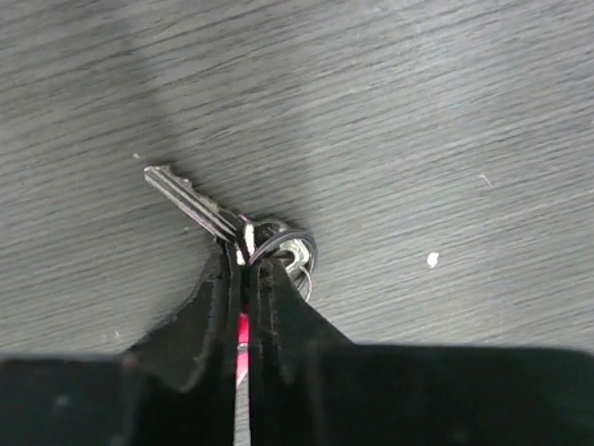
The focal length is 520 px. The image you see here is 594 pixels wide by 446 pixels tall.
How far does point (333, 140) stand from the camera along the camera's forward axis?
0.139 m

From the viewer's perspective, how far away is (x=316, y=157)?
141 millimetres

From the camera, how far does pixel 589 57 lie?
0.460 ft

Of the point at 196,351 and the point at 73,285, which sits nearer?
the point at 196,351

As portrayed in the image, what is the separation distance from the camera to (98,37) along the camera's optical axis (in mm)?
115

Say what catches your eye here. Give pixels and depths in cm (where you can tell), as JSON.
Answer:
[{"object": "keys", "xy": [189, 197], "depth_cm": 13.8}, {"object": "table", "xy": [470, 45], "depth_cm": 13.3}, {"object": "keyring", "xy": [242, 334]}]

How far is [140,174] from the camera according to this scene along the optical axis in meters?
0.134

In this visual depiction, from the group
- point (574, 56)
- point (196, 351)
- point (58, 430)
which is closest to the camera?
point (58, 430)

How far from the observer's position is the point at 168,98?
0.125 m

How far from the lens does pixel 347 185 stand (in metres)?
0.147

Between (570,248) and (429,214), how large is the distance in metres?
0.054

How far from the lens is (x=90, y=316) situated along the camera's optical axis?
15.5cm

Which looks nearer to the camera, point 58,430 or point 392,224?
point 58,430

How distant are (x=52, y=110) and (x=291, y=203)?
6.7cm

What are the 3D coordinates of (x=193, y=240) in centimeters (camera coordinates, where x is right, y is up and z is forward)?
(-3.0, -0.5, 14.8)

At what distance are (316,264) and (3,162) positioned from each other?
0.092 metres

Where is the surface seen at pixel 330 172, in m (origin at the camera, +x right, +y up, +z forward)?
(0.009, 0.014, 0.144)

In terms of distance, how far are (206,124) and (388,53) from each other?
4.9 centimetres
